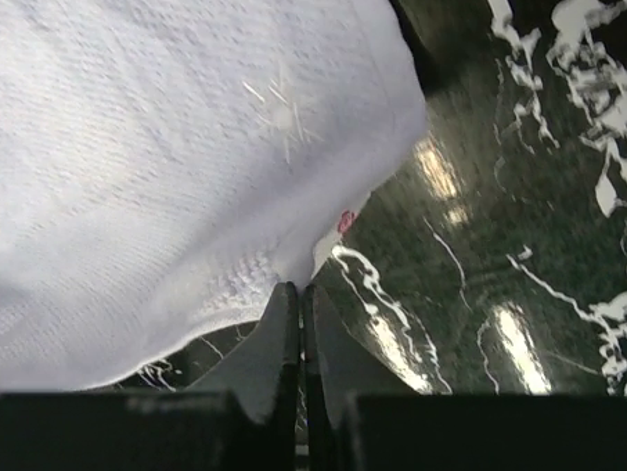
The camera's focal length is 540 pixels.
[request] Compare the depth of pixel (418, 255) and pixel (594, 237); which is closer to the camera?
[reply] pixel (594, 237)
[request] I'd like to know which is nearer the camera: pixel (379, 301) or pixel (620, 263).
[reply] pixel (620, 263)
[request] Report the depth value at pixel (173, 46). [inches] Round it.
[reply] 9 in
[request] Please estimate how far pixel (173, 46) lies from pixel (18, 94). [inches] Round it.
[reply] 4 in
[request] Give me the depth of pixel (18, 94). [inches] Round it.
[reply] 11 in
